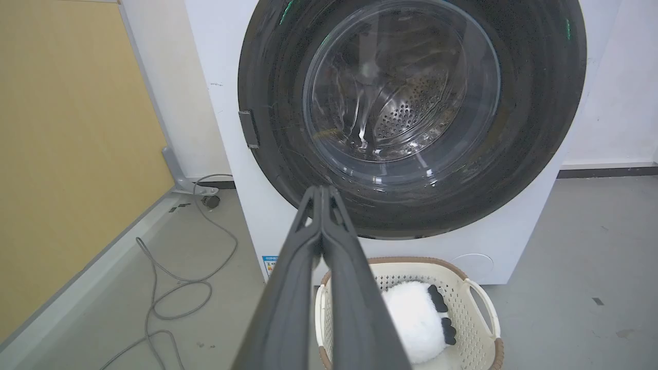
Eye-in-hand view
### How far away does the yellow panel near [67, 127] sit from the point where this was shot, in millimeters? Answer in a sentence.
The yellow panel near [67, 127] sits 666mm from the camera.

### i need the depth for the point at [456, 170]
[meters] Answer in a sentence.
Measured from the camera, the point at [456, 170] is 0.439m away.

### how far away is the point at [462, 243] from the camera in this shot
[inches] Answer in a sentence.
The point at [462, 243] is at a depth of 21.1in.

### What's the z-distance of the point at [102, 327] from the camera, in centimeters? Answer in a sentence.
From where the picture was taken, the point at [102, 327] is about 63.2cm away.

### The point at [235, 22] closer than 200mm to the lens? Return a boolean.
false

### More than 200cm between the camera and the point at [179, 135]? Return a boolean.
false

